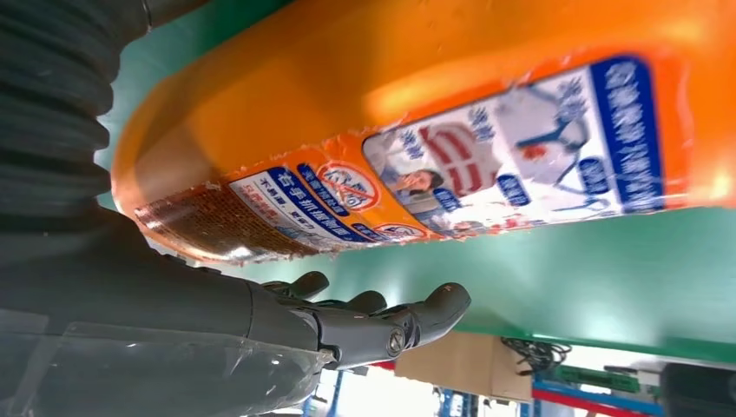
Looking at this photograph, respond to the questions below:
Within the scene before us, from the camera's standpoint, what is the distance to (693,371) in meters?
0.653

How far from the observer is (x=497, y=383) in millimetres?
671

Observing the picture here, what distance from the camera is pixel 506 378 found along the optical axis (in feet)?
2.260

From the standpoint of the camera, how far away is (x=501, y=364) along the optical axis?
68.0cm

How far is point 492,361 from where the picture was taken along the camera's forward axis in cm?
66.7
